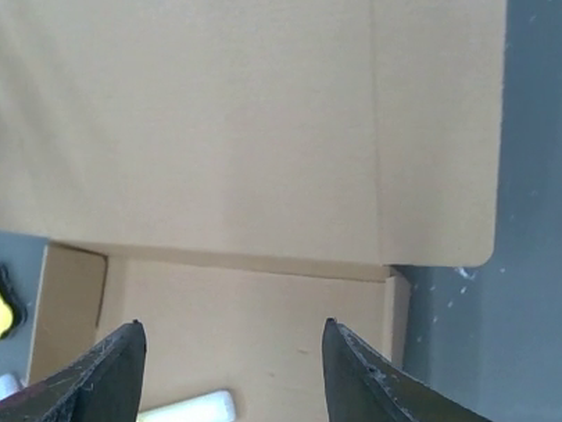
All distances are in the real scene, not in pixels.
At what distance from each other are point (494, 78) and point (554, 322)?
0.157m

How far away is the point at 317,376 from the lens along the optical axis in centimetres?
36.0

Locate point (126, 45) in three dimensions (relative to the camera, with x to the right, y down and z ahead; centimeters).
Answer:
(-8.7, -9.3, 31.1)

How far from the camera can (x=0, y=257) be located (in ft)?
1.648

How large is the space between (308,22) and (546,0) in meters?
0.179

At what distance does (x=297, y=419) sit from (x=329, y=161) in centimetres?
18.2

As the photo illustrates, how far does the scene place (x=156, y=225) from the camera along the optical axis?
350mm

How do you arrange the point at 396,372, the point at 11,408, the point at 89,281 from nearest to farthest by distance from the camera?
the point at 11,408, the point at 396,372, the point at 89,281

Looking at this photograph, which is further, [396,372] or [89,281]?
[89,281]

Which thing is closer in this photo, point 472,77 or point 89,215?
point 472,77

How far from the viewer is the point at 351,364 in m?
0.113

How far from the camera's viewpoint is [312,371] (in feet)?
1.186

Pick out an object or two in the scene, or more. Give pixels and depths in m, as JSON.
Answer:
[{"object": "tray", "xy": [261, 339], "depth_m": 0.381}, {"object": "marker", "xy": [185, 415], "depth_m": 0.377}]

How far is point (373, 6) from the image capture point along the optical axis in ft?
0.821

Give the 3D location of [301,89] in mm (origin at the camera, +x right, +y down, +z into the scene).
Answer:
(10, -60, 279)

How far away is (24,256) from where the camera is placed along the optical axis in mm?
490

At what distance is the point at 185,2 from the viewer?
28.8cm

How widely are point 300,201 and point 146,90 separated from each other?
0.110 m
